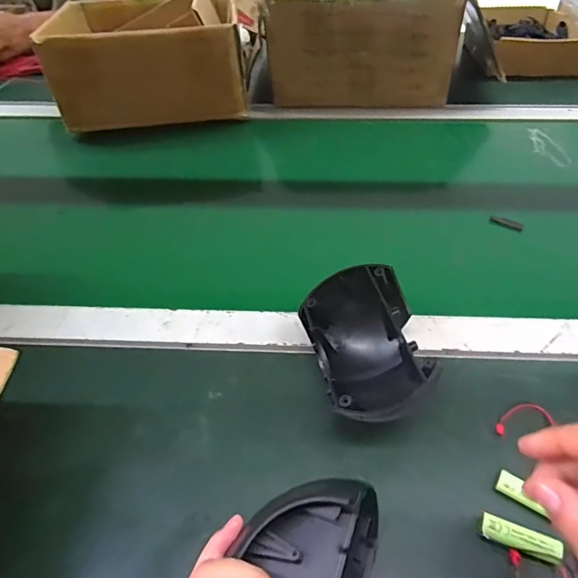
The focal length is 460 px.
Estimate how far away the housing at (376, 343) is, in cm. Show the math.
Edge pixels: (333, 274), (400, 417)
True size ~ 13.5 cm
Apparent size = sqrt((400 - 333)**2 + (417 - 274)**2) = 158 px
Distance = focal length * true size / apparent size = 460 * 13.5 / 158 = 39.3 cm
